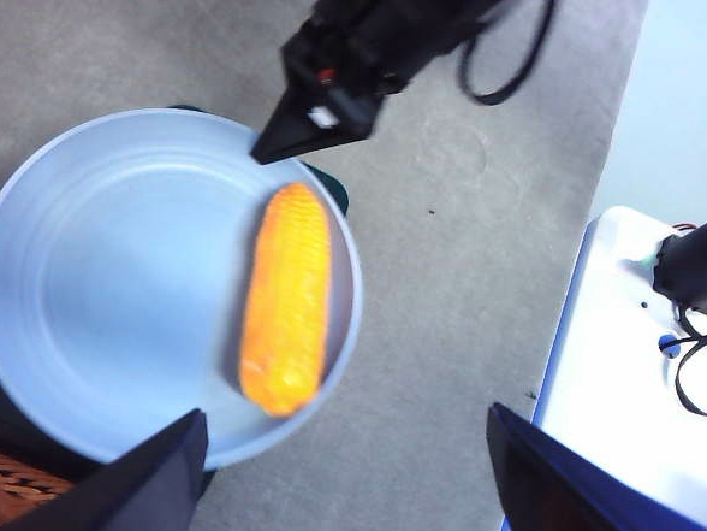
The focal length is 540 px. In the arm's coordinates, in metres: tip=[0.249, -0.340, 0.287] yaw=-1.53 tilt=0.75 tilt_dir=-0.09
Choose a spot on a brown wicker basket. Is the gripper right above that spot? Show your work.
Brown wicker basket: at (21, 487)
Where the gripper would land: (304, 479)
Gap right in the picture ≈ -0.149 m
Gap up in the picture ≈ -0.006 m
Picture right, in the arm's axes = (cos(yaw), sin(yaw)) = (cos(-1.53), sin(-1.53)) = (0.041, -0.999)
Picture up, in the arm's axes = (-sin(yaw), cos(yaw)) = (0.999, 0.041)
Move = gap right · picture right + gap up · picture up = -0.149 · (0.041, -0.999) + (-0.006) · (0.999, 0.041) = (-0.012, 0.149) m
Target = tip + move = (0.249, -0.340) + (-0.012, 0.149) = (0.237, -0.191) m
Length of the move = √((-0.012)² + 0.149²) = 0.149 m
Lined up (within 0.02 m)? 0.149 ≥ 0.02, so no
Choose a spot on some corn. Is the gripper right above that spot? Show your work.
Corn: at (287, 300)
Where the gripper would land: (304, 479)
Gap right in the picture ≈ -0.016 m
Gap up in the picture ≈ 0.095 m
Picture right, in the arm's axes = (cos(yaw), sin(yaw)) = (cos(-1.53), sin(-1.53)) = (0.041, -0.999)
Picture up, in the arm's axes = (-sin(yaw), cos(yaw)) = (0.999, 0.041)
Move = gap right · picture right + gap up · picture up = -0.016 · (0.041, -0.999) + 0.095 · (0.999, 0.041) = (0.094, 0.020) m
Target = tip + move = (0.249, -0.340) + (0.094, 0.020) = (0.343, -0.320) m
Length of the move = √(0.094² + 0.020²) = 0.096 m
Lined up (within 0.02 m)? 0.096 ≥ 0.02, so no
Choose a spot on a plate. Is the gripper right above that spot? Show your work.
Plate: at (114, 253)
Where the gripper would land: (304, 479)
Gap right in the picture ≈ -0.120 m
Gap up in the picture ≈ 0.125 m
Picture right, in the arm's axes = (cos(yaw), sin(yaw)) = (cos(-1.53), sin(-1.53)) = (0.041, -0.999)
Picture up, in the arm's axes = (-sin(yaw), cos(yaw)) = (0.999, 0.041)
Move = gap right · picture right + gap up · picture up = -0.120 · (0.041, -0.999) + 0.125 · (0.999, 0.041) = (0.120, 0.125) m
Target = tip + move = (0.249, -0.340) + (0.120, 0.125) = (0.369, -0.215) m
Length of the move = √(0.120² + 0.125²) = 0.173 m
Lined up (within 0.02 m)? 0.173 ≥ 0.02, so no
